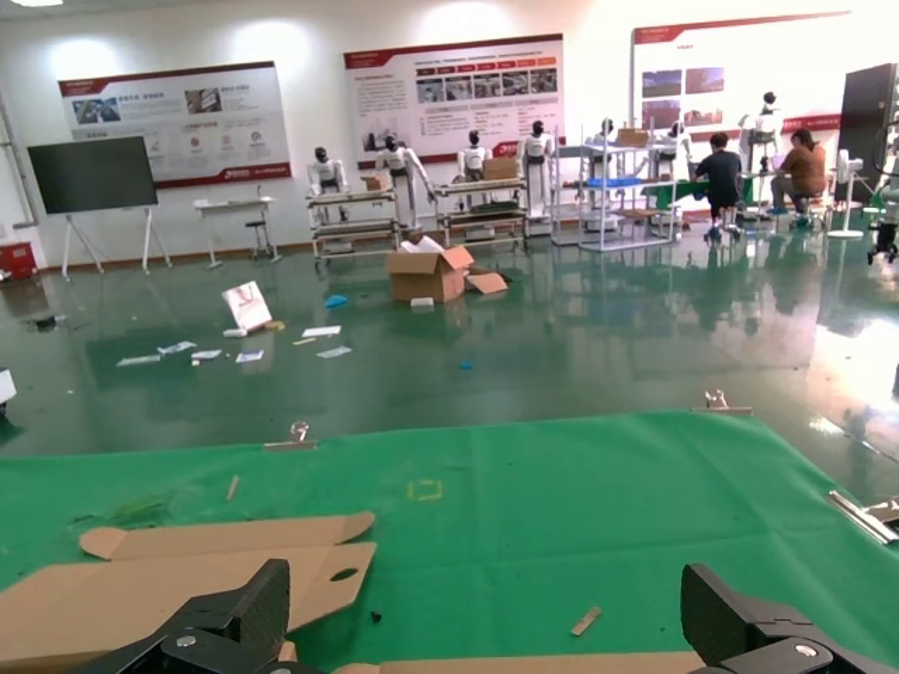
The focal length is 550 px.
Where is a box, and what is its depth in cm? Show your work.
Location: (419, 274)
Edges: (390, 279), (464, 272)
Size in the image = sqrt((464 - 390)^2 + (279 - 272)^2) = 74 px
True size: about 60.0 cm
Distance = focal length * true size / size in the image = 550 * 60.0 / 74 = 445.9 cm
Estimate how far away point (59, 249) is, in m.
6.726
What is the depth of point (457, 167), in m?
6.698
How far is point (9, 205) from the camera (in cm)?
631.5
